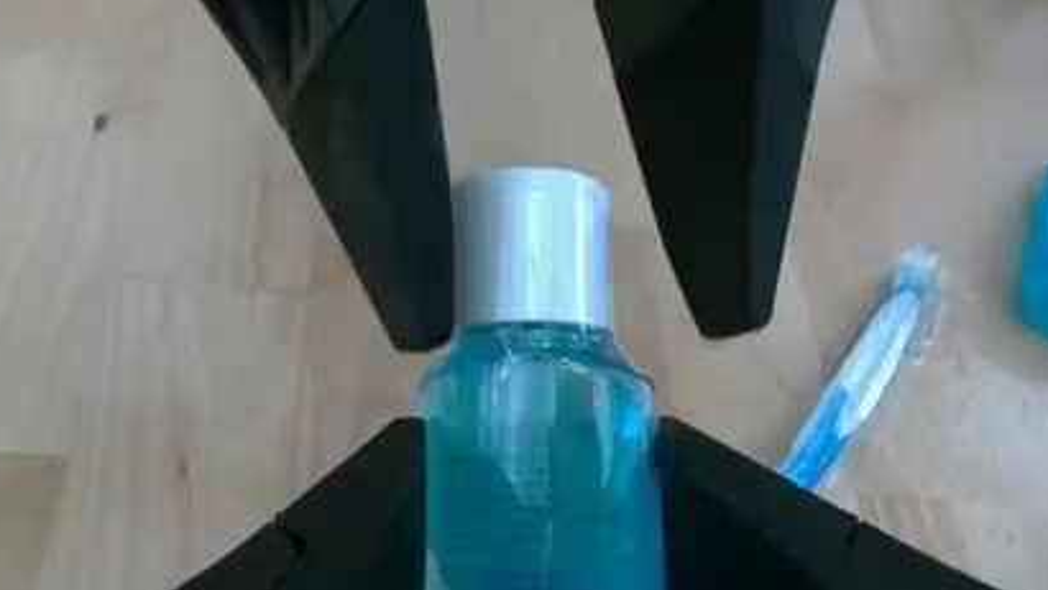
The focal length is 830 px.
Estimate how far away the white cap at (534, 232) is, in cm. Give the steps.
Real size ~ 1.9 cm
Edge pixels: (534, 169), (534, 320)
Apparent size = 320 - 169 = 151 px
Depth = focal length * real size / apparent size = 830 * 1.9 / 151 = 10.4 cm
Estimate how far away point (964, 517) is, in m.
0.208
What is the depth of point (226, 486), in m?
0.176
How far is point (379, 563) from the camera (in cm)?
7.2
